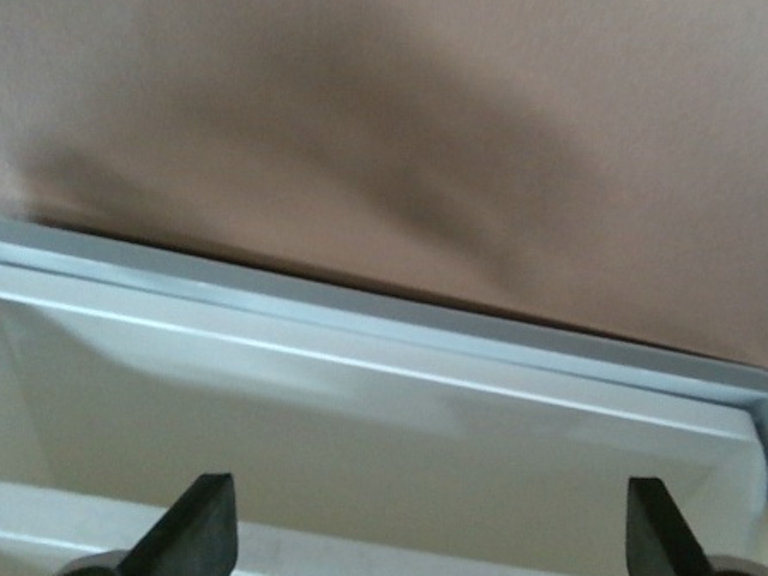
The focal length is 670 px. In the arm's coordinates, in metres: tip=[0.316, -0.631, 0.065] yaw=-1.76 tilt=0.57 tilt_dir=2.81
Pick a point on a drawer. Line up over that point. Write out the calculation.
Drawer: at (434, 359)
Where the gripper would land: (431, 513)
Error right in the image ≈ -0.007 m
Error up in the image ≈ 0.000 m
Image right, in the arm's axes = (cos(yaw), sin(yaw)) = (cos(-1.76), sin(-1.76)) = (-0.188, -0.982)
Image up, in the arm's axes = (-sin(yaw), cos(yaw)) = (0.982, -0.188)
Move = error right * image right + error up * image up = -0.007 * (-0.188, -0.982) + 0.000 * (0.982, -0.188) = (0.001, 0.007) m
New position = tip + move = (0.316, -0.631) + (0.001, 0.007) = (0.317, -0.624) m
Length of the move = sqrt(0.001^2 + 0.007^2) = 0.007 m
Lined up already (within 0.02 m)? 0.007 < 0.02, so yes
